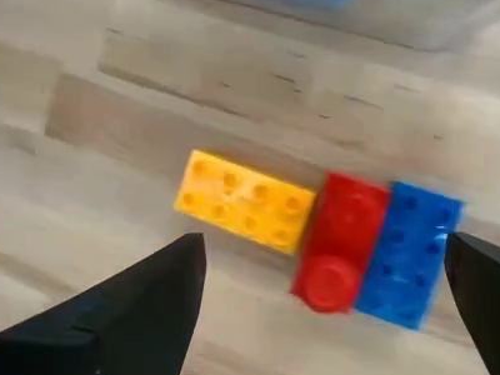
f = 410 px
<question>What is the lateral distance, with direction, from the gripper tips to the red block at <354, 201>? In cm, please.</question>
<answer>Probably 1.8 cm to the right.</answer>
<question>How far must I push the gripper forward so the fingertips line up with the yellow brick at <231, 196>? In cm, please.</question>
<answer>The yellow brick at <231, 196>: 8.8 cm.</answer>
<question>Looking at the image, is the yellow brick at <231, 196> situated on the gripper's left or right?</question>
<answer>The yellow brick at <231, 196>? left.</answer>
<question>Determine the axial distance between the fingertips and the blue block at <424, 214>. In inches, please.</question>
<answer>The blue block at <424, 214>: 3.0 in.</answer>
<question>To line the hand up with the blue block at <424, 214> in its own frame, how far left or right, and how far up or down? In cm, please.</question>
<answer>Shift 5.1 cm to the right and 2.5 cm down.</answer>
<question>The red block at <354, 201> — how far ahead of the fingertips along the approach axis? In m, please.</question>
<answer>Approximately 0.075 m.</answer>
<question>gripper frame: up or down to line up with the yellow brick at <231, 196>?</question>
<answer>Move down.</answer>
